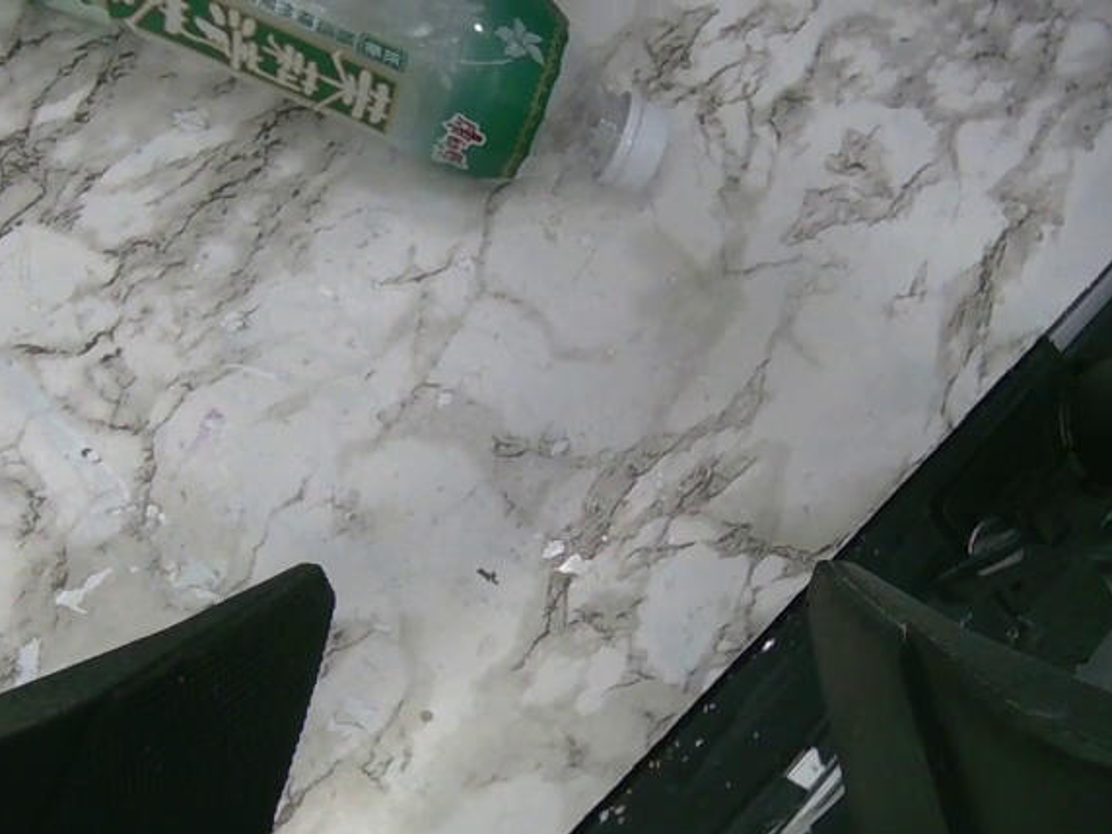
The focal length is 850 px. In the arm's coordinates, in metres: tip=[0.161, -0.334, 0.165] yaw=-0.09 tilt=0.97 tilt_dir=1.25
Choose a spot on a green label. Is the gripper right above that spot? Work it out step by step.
Green label: at (506, 69)
Going straight down, the gripper lands at: (438, 554)
Gap right in the image ≈ 0.009 m
Gap up in the image ≈ 0.146 m
Image right, in the arm's axes = (cos(yaw), sin(yaw)) = (cos(-0.09), sin(-0.09)) = (0.996, -0.090)
Image up, in the arm's axes = (-sin(yaw), cos(yaw)) = (0.090, 0.996)
Move = gap right × image right + gap up × image up = 0.009 × (0.996, -0.090) + 0.146 × (0.090, 0.996) = (0.022, 0.145) m
New position = tip + move = (0.161, -0.334) + (0.022, 0.145) = (0.183, -0.189) m
Length of the move = √(0.022² + 0.145²) = 0.147 m
Lined up (within 0.02 m)? 0.147 ≥ 0.02, so no
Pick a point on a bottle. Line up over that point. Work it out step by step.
Bottle: at (453, 76)
Going straight down, the gripper lands at: (438, 554)
Gap right in the image ≈ -0.006 m
Gap up in the image ≈ 0.143 m
Image right, in the arm's axes = (cos(yaw), sin(yaw)) = (cos(-0.09), sin(-0.09)) = (0.996, -0.090)
Image up, in the arm's axes = (-sin(yaw), cos(yaw)) = (0.090, 0.996)
Move = gap right × image right + gap up × image up = -0.006 × (0.996, -0.090) + 0.143 × (0.090, 0.996) = (0.007, 0.143) m
New position = tip + move = (0.161, -0.334) + (0.007, 0.143) = (0.168, -0.191) m
Length of the move = √(0.007² + 0.143²) = 0.143 m
Lined up already (within 0.02 m)? 0.143 ≥ 0.02, so no
